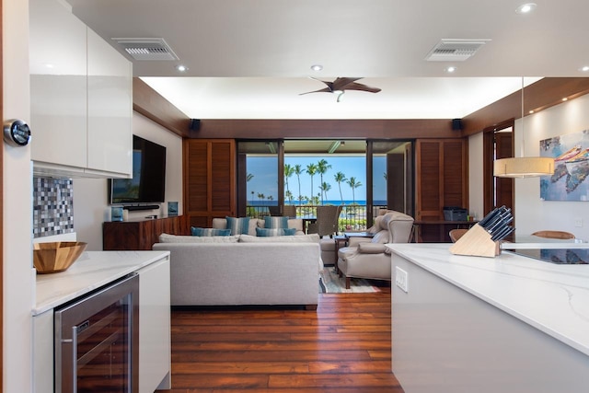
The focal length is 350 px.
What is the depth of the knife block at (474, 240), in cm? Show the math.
Opposite edges: (449, 248), (499, 252)
Actual span ≈ 27.0 cm
Apparent span = √((499 − 449)² + (252 − 248)²) = 50 px
Depth = focal length × actual span ÷ apparent span = 350 × 27.0 ÷ 50 = 189.0 cm
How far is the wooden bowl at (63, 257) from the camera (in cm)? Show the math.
Opposite edges: (33, 250), (86, 247)
Actual span ≈ 23.8 cm
Apparent span = √((86 − 33)² + (250 − 247)²) = 53 px
Depth = focal length × actual span ÷ apparent span = 350 × 23.8 ÷ 53 = 157.2 cm
